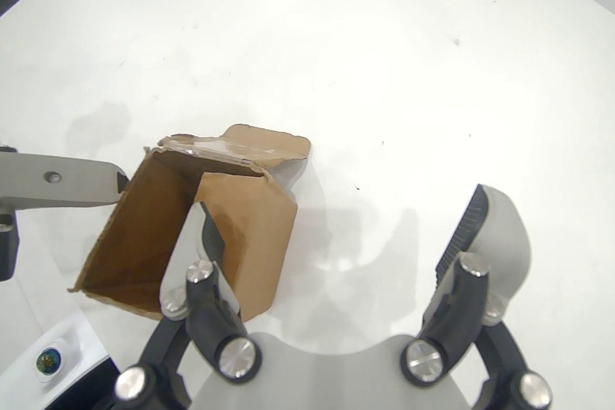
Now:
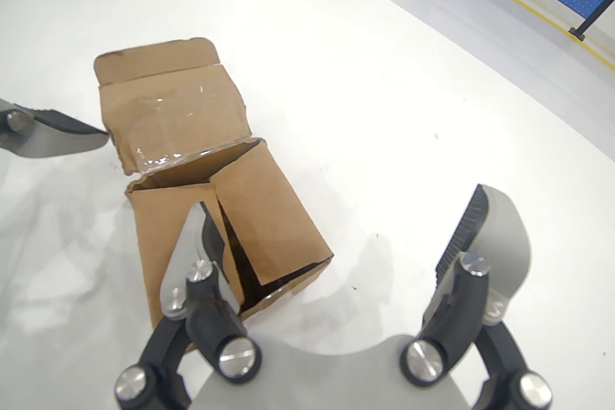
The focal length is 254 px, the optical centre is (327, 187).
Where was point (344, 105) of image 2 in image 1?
[356, 20]
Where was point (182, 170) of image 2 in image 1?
moved
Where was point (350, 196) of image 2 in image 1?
[357, 108]
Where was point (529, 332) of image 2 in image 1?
[542, 236]
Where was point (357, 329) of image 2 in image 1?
[356, 222]
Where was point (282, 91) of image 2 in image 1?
[292, 15]
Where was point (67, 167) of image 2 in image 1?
[120, 103]
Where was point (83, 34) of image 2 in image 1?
out of view
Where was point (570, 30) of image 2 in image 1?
out of view
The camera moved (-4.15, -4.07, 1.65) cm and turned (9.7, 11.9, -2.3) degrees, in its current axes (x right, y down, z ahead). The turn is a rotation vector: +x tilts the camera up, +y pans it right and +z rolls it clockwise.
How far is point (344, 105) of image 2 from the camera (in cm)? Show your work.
In image 1: (356, 20)
Lens distortion: small
With the camera's turn undone = (356, 20) rotated by (-9.7, -11.9, 2.3) degrees = (308, 77)
Shift in x = 308 - 344 = -36 px
Pixels from centre = 308 - 327 = -19 px
Depth = (focal length * move right - pixels from centre * move ahead) / shift = (254 * (-4.15) - (-19) * 1.65) / (-36) = (-1054.1 - (-31.35)) / (-36) = -1022.75 / (-36) = 28.4 cm
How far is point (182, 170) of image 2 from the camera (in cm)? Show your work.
In image 1: it moved, so can't triangulate
Depth by eye ~ 13.9 cm
